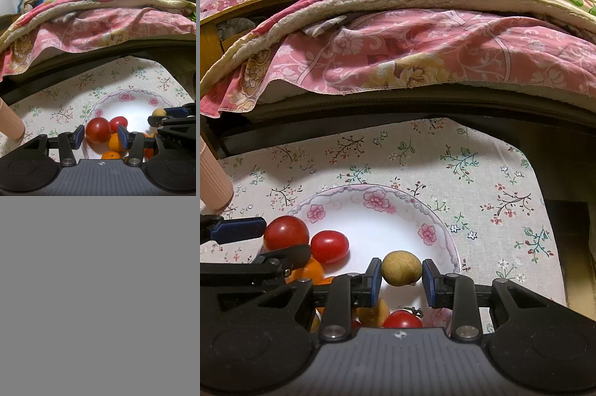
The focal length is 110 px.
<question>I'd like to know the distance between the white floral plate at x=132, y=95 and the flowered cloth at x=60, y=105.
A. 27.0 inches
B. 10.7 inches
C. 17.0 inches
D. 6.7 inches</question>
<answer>D</answer>
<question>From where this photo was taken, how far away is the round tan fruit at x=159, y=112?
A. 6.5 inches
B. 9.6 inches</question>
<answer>A</answer>
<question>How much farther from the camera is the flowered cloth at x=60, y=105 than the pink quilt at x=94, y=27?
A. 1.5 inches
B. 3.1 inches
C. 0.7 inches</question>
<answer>A</answer>
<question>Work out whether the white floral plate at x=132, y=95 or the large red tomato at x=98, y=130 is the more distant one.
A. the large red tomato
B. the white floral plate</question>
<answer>B</answer>
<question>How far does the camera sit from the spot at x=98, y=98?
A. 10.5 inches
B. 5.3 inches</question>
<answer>A</answer>
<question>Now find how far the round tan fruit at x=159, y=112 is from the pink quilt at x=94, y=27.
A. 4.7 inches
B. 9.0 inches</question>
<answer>B</answer>
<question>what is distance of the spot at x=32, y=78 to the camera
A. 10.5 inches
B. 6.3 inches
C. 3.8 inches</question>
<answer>A</answer>
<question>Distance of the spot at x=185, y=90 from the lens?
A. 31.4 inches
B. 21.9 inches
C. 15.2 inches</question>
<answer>B</answer>
